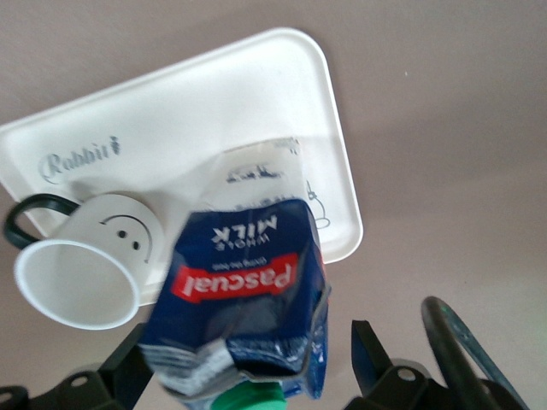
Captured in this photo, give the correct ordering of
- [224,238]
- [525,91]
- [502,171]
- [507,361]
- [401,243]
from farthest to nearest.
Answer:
[507,361], [401,243], [502,171], [525,91], [224,238]

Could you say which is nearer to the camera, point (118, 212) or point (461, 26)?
point (461, 26)

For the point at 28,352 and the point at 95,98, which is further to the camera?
the point at 28,352

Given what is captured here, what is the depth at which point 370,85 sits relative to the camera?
0.269 metres

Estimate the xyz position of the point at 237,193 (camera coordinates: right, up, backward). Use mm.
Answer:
(-24, 8, -208)

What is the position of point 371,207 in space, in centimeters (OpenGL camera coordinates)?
(9.4, -0.1, -32.4)

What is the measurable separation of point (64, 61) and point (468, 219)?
0.391 m

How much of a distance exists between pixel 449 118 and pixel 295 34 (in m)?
0.148

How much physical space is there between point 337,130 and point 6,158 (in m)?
0.298

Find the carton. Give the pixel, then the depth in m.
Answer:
(244, 291), 0.136 m

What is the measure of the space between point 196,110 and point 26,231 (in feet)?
0.741

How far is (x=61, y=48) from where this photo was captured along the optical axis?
25.8 cm

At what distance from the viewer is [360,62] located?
0.260m

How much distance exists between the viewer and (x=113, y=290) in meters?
0.293

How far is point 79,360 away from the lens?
0.444 meters

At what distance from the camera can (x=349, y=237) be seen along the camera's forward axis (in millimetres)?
333

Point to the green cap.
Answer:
(248,399)

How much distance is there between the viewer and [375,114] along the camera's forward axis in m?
0.280

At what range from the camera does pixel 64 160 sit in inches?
11.78
